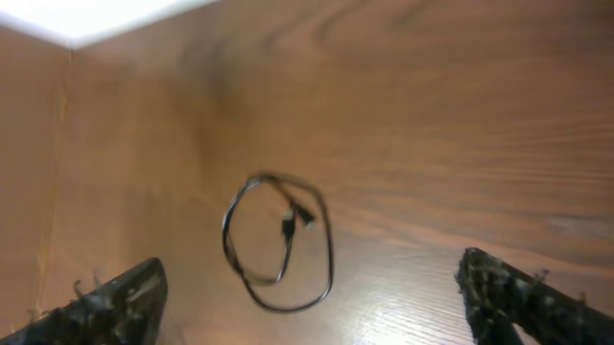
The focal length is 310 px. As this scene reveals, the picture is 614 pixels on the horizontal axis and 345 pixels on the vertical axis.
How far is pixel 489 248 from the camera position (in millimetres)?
289

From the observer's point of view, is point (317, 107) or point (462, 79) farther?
point (317, 107)

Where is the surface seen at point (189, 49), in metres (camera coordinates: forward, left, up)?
(0.560, 0.207, 0.220)

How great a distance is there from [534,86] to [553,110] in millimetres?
27

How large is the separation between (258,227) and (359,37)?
0.932ft

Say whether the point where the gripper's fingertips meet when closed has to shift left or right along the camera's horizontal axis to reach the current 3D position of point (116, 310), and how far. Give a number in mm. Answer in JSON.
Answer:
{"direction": "left", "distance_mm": 44}

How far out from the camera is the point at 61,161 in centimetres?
84.0

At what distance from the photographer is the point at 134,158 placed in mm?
636

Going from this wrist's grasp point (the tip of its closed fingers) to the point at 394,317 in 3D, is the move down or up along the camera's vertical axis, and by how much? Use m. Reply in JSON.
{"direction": "down", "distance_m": 0.123}

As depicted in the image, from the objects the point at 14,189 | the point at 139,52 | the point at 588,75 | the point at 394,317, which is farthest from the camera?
the point at 14,189

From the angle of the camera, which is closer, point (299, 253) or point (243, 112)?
point (299, 253)

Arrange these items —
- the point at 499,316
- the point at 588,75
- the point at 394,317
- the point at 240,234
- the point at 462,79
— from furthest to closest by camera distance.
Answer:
the point at 240,234 > the point at 394,317 > the point at 462,79 > the point at 588,75 > the point at 499,316

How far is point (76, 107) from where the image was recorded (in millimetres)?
811

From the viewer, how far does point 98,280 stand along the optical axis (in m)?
0.691

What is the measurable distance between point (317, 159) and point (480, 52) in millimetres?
210

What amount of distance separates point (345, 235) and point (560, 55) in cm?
26.9

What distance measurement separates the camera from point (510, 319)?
76 mm

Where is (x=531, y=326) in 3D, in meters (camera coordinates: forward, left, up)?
(0.066, -0.049, -0.033)

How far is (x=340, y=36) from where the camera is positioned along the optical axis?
1.286 feet

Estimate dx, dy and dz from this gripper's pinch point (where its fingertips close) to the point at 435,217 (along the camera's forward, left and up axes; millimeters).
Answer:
(223, -134, -12)

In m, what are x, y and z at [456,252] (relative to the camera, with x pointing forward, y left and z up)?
(0.304, -0.149, -0.080)

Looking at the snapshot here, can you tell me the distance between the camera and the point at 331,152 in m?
0.388

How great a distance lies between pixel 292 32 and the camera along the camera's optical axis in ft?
1.424

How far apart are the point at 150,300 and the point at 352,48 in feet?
1.193

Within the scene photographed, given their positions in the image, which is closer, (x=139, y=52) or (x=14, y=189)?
(x=139, y=52)

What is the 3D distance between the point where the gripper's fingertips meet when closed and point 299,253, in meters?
0.317

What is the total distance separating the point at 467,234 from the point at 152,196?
21.18 inches
